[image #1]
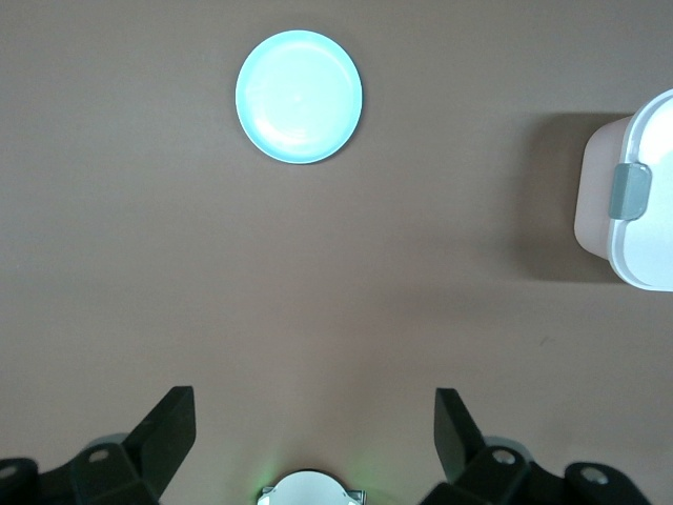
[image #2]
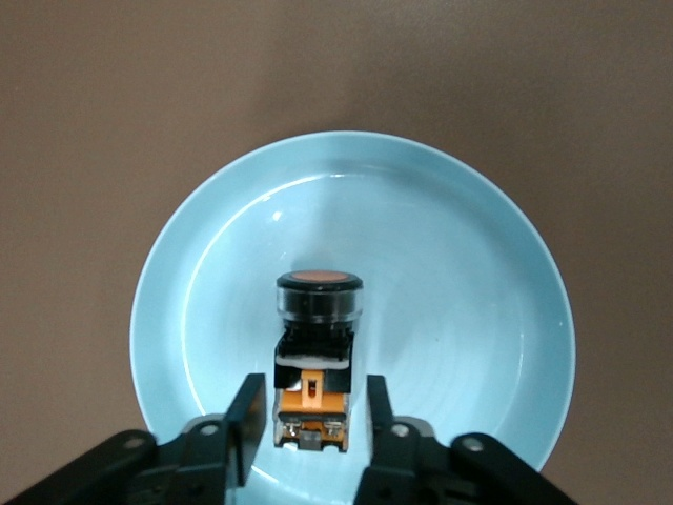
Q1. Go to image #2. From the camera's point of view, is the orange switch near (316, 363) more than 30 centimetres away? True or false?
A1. False

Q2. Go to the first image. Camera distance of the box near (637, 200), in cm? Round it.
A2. 47 centimetres

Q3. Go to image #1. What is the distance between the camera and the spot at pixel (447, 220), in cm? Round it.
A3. 64 centimetres

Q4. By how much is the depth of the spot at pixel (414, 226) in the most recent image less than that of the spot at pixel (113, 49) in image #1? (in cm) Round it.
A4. 43 centimetres

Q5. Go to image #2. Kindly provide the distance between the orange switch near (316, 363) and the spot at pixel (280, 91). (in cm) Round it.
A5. 12 centimetres

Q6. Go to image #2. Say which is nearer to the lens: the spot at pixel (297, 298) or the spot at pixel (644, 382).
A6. The spot at pixel (297, 298)

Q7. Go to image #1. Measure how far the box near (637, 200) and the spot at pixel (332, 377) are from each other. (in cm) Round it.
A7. 51 centimetres

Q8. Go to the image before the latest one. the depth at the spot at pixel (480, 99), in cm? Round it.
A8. 60 centimetres

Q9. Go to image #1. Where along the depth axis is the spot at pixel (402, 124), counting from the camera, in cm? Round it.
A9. 61 centimetres

